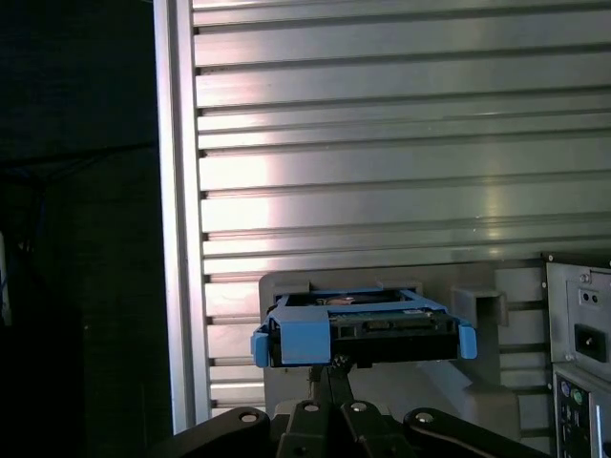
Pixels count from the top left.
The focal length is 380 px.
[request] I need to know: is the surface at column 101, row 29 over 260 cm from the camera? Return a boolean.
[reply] False
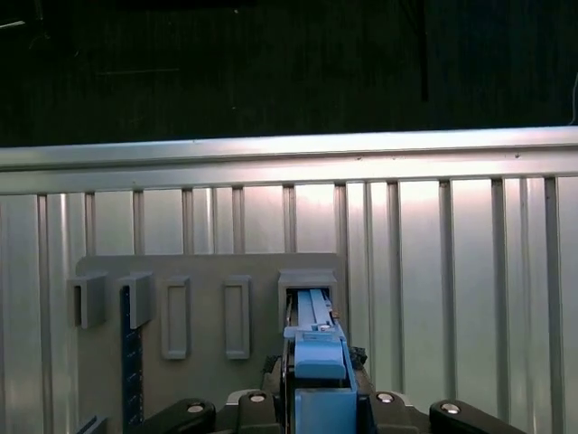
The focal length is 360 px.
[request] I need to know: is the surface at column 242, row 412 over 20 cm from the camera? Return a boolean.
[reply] False
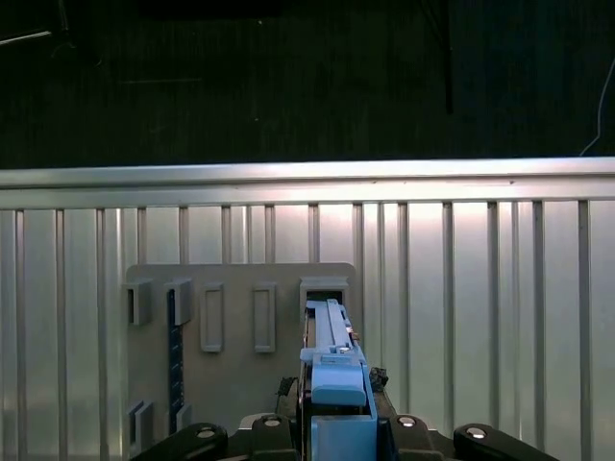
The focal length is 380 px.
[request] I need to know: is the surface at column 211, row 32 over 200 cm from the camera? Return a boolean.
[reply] False
